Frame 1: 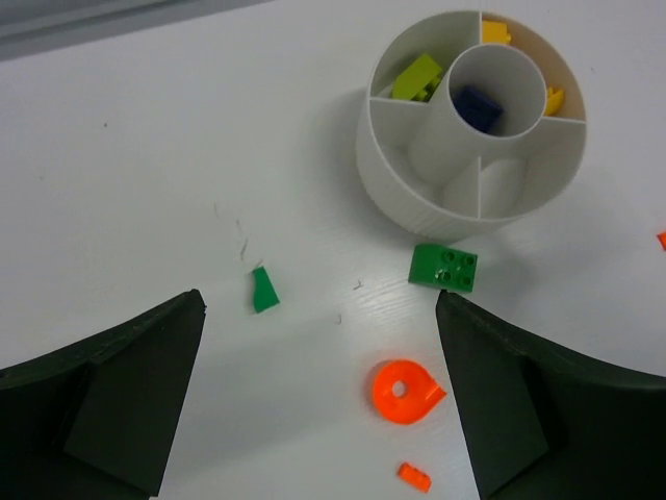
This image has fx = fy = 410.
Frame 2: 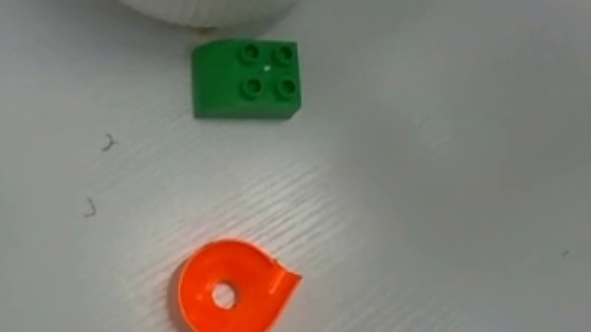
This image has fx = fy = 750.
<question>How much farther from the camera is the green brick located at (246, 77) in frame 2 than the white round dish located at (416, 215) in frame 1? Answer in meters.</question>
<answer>0.063 m</answer>
